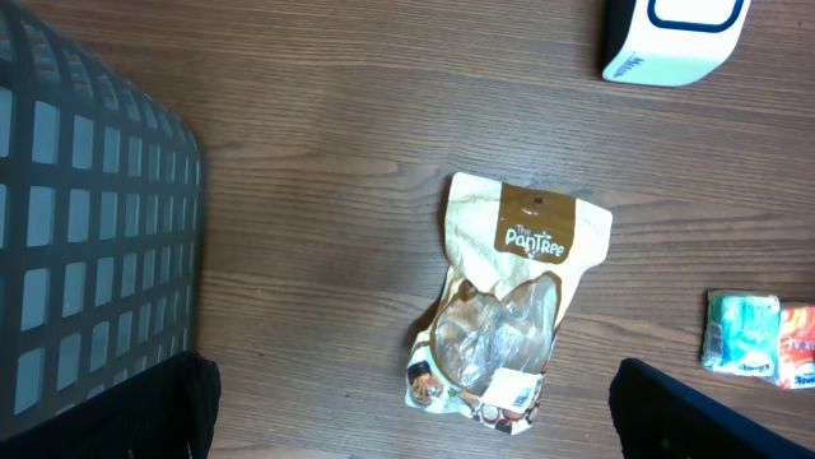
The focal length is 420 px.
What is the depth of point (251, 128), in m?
0.390
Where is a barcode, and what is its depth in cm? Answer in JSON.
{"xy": [522, 399], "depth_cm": 37.3}
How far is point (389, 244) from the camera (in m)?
0.395
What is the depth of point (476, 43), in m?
0.391
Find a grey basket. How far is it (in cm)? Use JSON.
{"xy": [103, 174], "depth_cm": 22.4}
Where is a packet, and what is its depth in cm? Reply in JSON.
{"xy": [525, 235], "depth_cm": 35.3}
